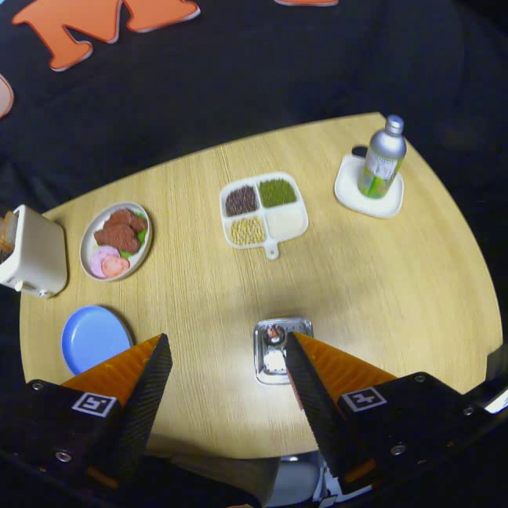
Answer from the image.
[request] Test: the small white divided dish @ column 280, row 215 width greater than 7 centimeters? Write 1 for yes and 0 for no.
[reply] 1
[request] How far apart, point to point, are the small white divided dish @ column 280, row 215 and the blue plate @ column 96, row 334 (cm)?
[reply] 43.8 centimeters
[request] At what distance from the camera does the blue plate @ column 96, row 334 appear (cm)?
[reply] 42.5 centimeters
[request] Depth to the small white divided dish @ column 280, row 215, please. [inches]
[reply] 17.5 inches
